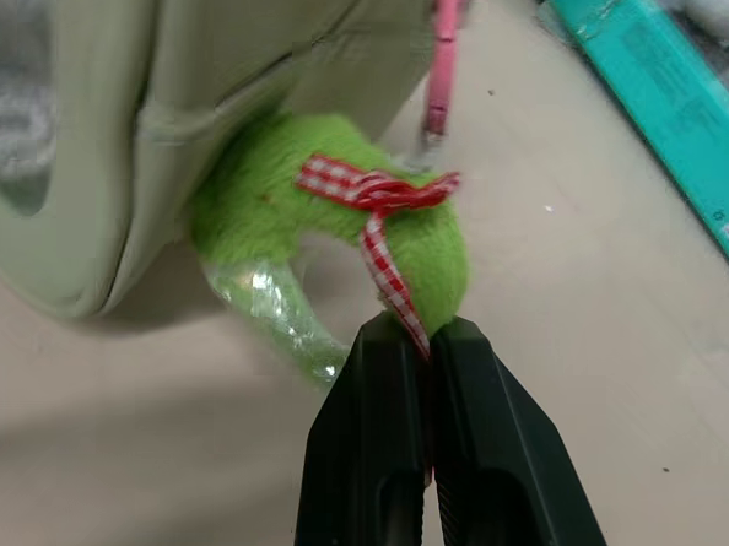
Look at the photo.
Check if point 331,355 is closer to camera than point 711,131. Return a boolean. True
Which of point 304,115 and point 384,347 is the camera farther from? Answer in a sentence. Between point 304,115 and point 384,347, the more distant from the lens is point 304,115.
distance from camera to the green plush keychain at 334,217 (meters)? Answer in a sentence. From the lens, the green plush keychain at 334,217 is about 0.086 metres away.
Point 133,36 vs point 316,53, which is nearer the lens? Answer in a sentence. From the camera's viewpoint, the closer of point 133,36 and point 316,53 is point 133,36.
